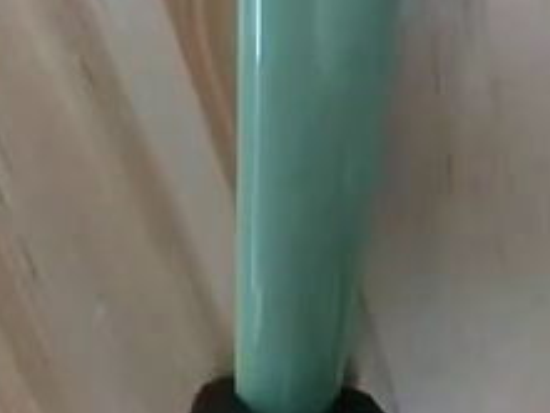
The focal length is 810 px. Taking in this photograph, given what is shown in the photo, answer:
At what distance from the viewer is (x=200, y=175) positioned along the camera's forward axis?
86 mm

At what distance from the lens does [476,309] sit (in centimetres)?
9.7

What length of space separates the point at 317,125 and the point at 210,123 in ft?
0.037

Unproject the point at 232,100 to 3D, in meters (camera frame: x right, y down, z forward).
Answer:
(-0.004, -0.010, 0.082)

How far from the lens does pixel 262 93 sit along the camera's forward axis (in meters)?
0.079

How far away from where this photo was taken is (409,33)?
8.2cm

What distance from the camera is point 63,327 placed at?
0.298 feet

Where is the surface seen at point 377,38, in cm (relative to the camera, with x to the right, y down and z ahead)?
(0.9, -1.6, 7.9)

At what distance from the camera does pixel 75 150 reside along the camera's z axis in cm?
8.4

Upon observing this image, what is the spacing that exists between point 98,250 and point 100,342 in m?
0.012

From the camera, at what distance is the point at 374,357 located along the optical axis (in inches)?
3.84

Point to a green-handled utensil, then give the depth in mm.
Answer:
[302,133], 80 mm

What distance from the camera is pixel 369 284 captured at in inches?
3.68

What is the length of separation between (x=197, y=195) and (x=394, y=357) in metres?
0.032
